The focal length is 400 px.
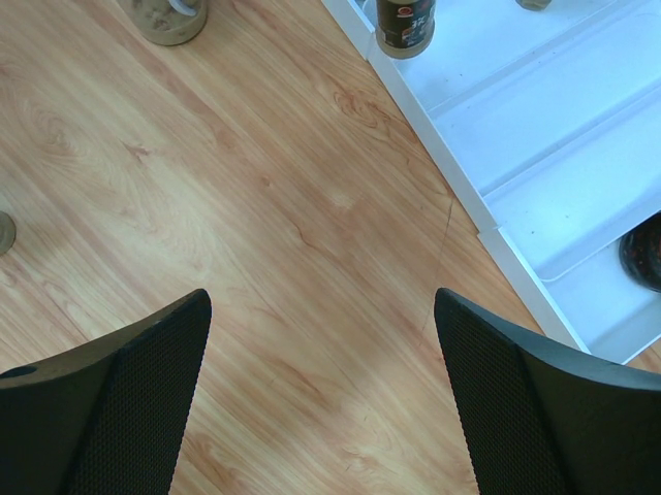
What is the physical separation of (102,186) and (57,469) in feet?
1.03

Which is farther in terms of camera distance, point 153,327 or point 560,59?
point 560,59

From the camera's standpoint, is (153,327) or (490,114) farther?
(490,114)

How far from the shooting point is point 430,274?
1.101ft

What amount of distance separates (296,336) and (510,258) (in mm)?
179

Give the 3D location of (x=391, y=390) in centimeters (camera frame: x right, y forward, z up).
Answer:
(5.4, 32.6, -11.8)

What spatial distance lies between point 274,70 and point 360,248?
172 mm

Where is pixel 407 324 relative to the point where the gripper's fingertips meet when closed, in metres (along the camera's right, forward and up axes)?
(0.068, 0.182, -0.045)

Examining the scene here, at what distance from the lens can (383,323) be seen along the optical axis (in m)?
0.33

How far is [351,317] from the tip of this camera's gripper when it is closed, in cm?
18.7

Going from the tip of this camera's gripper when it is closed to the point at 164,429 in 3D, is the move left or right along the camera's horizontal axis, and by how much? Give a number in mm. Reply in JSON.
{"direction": "left", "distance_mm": 42}

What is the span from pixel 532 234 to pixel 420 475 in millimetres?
219

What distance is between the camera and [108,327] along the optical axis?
32.2 centimetres

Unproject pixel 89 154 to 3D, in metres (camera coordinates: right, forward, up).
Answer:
(-0.200, 0.334, 0.077)

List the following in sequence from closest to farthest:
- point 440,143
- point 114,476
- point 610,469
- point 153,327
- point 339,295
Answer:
point 610,469 → point 114,476 → point 153,327 → point 440,143 → point 339,295

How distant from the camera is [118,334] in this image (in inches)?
3.92

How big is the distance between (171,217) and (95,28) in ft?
0.60

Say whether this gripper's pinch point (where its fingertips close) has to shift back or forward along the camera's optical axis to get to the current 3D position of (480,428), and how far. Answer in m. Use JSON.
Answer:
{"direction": "back", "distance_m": 0.042}

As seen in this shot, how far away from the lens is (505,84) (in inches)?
13.70

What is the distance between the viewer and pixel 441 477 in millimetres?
321

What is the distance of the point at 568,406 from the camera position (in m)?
0.07

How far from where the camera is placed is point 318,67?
13.73 inches

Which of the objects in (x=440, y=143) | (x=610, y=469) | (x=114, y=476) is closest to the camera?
(x=610, y=469)

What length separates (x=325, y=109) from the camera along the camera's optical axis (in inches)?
13.60

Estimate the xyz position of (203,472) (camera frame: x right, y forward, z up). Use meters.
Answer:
(-0.097, 0.315, -0.181)

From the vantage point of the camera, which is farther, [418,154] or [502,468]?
[418,154]
